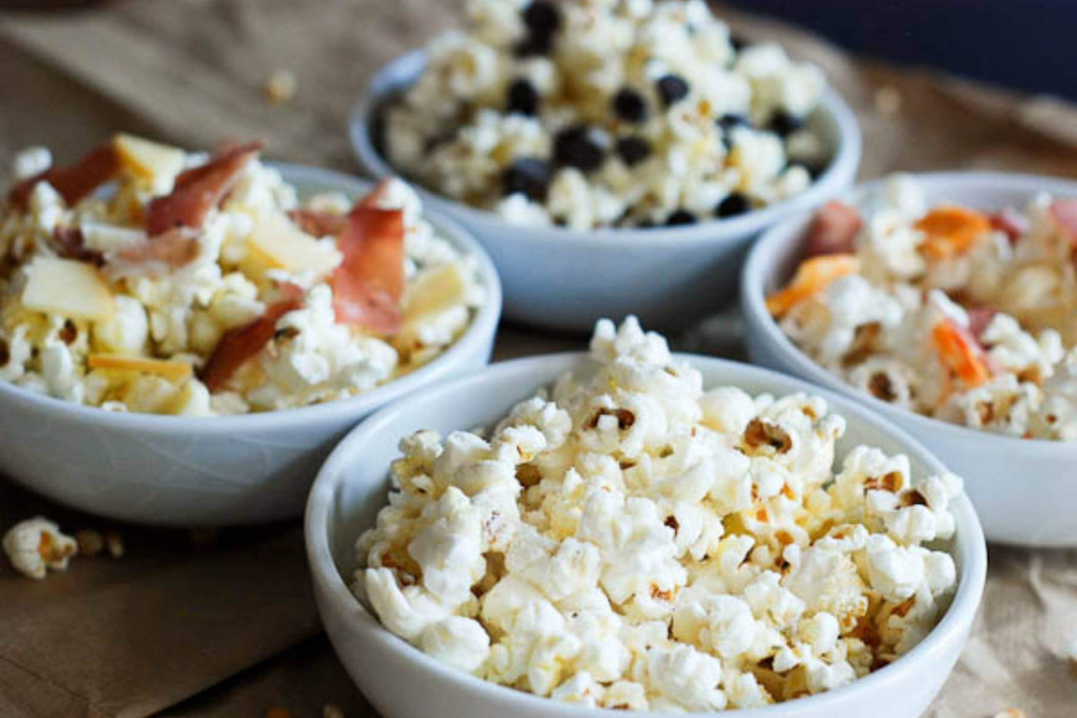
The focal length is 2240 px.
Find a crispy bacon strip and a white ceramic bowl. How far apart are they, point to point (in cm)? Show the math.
Crispy bacon strip: at (371, 269), depth ≈ 51.7 cm
White ceramic bowl: at (616, 257), depth ≈ 56.4 cm
Gap in the image plane ≈ 5.8 cm
Depth gap = 56.4 − 51.7 = 4.7 cm
Straight-line distance = √(gap in the image plane² + depth gap²) = √(5.8² + 4.7²) = 7.5 cm
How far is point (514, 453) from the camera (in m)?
0.45
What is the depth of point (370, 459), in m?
0.48
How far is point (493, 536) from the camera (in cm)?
43.1
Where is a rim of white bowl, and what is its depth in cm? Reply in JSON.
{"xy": [606, 235], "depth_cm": 56.2}
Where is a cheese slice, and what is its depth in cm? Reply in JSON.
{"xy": [141, 365], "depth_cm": 48.8}
